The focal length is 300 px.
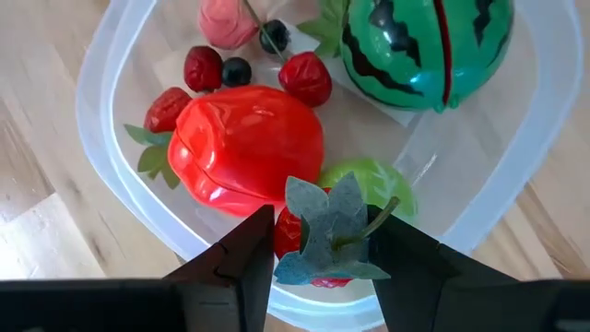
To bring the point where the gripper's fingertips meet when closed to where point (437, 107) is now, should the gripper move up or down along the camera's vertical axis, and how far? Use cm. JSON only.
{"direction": "up", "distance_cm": 4.4}

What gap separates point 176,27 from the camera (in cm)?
17.2

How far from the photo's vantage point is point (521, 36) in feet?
0.519

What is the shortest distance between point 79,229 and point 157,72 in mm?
105

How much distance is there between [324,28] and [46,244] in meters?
0.207

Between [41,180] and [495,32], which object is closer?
[495,32]

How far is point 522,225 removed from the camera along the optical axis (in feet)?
0.522

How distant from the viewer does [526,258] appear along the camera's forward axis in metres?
0.159

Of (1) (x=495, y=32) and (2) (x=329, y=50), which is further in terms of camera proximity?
(2) (x=329, y=50)

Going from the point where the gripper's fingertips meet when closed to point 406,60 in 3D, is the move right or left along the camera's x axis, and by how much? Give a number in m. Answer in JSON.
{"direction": "right", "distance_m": 0.029}

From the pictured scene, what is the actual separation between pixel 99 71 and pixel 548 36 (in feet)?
0.830

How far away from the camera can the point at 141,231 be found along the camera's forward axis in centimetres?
17.5

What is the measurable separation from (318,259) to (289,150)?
0.046 meters

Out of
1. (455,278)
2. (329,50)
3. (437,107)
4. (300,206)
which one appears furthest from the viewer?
(329,50)

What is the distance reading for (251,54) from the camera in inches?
6.15

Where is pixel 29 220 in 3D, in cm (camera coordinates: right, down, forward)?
(-16.4, 3.1, 18.0)

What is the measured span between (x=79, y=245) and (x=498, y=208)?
0.242 metres

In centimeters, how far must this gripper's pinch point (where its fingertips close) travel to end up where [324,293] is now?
7.4

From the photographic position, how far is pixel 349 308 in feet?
0.539

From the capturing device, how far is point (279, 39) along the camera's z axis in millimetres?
148

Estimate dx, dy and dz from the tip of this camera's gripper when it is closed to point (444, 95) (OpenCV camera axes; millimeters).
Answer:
(46, -47, 3)

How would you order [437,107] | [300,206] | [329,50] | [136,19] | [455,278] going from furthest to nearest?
[136,19]
[329,50]
[437,107]
[300,206]
[455,278]

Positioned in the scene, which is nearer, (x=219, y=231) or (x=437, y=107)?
(x=437, y=107)

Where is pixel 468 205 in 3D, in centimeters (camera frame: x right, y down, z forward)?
(9.3, 1.9, 16.1)

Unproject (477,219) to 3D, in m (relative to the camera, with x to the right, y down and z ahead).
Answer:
(0.098, 0.027, 0.161)

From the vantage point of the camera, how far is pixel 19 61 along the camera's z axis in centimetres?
18.0

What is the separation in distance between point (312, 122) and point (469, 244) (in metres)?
0.113
